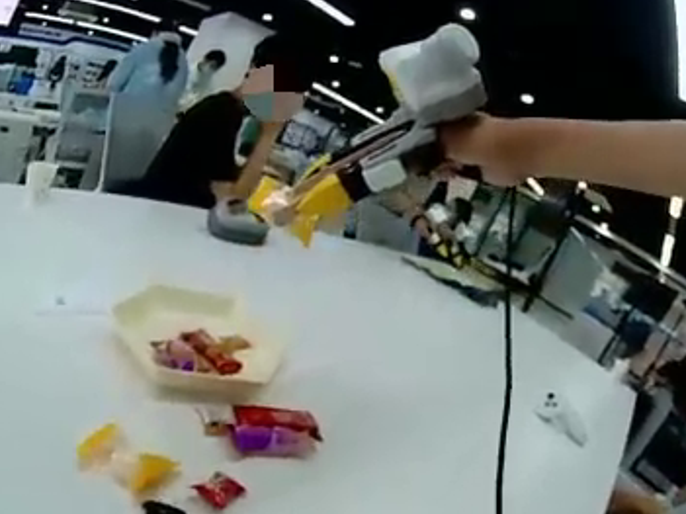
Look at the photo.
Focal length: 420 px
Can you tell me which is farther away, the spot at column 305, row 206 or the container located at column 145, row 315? container located at column 145, row 315
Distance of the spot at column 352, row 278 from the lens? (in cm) 107
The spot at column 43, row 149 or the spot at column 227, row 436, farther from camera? spot at column 43, row 149
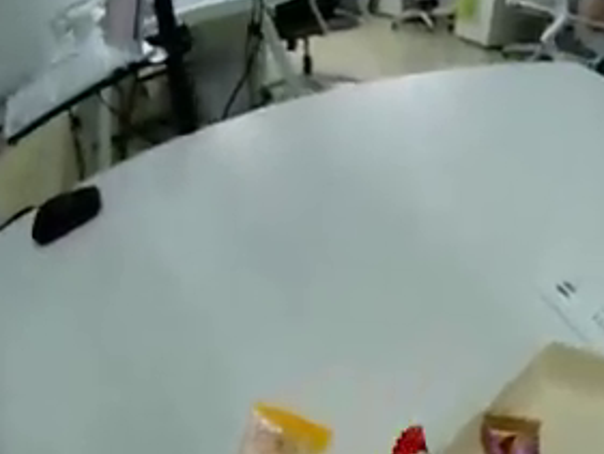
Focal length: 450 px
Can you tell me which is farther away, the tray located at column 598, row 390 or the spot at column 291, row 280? spot at column 291, row 280
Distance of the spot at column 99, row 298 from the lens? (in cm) 40
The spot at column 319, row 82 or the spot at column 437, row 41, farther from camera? spot at column 437, row 41
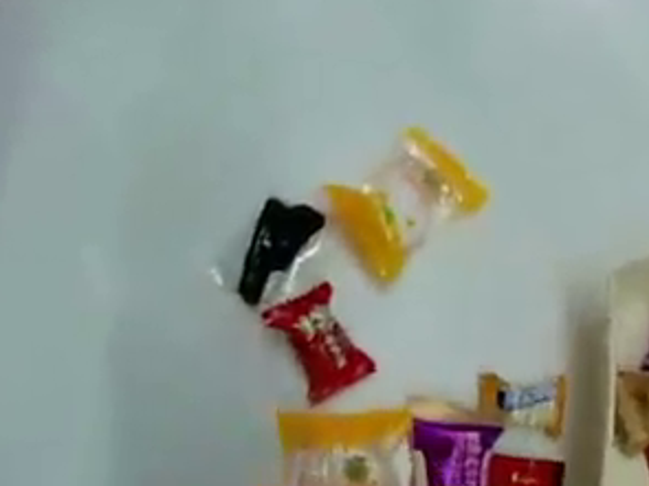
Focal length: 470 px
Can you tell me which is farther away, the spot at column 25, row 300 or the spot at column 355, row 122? spot at column 355, row 122
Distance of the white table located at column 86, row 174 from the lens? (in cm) 23
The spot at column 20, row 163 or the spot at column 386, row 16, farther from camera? spot at column 386, row 16
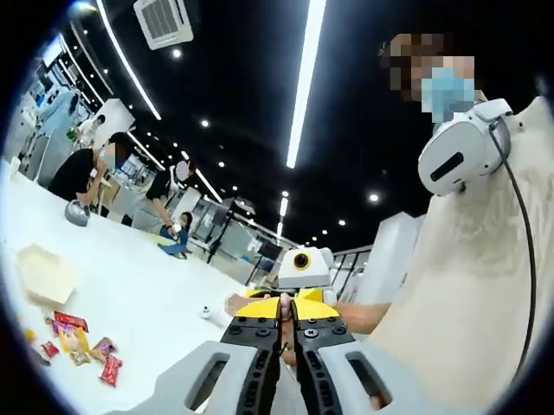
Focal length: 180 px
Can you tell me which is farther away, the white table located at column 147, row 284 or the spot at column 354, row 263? spot at column 354, row 263
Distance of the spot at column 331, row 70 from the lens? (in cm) 140
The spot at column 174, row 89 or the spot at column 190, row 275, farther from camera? spot at column 174, row 89
